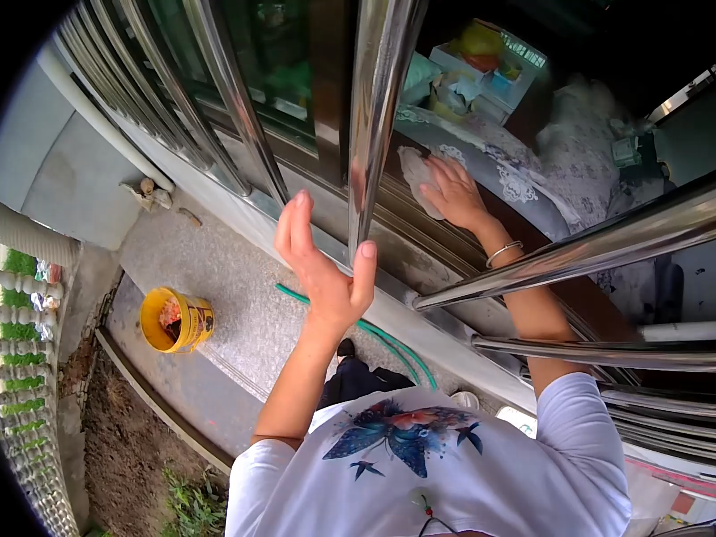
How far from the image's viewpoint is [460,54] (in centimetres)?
134.6

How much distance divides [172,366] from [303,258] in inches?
72.73

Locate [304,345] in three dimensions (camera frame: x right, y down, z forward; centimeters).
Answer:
(-6.2, 8.6, 30.2)

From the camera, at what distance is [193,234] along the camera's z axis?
5.193 feet

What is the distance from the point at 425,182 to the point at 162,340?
1.347 m

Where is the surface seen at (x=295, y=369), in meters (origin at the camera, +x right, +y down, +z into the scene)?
(-0.075, 0.116, 0.304)

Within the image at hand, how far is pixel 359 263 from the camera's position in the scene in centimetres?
24.4

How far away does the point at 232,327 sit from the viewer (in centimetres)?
142.2

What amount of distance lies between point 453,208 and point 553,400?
320mm

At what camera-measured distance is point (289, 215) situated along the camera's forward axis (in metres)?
0.220

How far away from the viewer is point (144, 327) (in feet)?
3.518

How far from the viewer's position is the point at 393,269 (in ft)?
1.564

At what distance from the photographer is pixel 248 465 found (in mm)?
251

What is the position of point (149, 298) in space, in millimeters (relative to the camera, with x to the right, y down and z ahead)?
(-1066, 130, 1098)

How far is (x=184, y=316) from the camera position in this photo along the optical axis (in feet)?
3.589
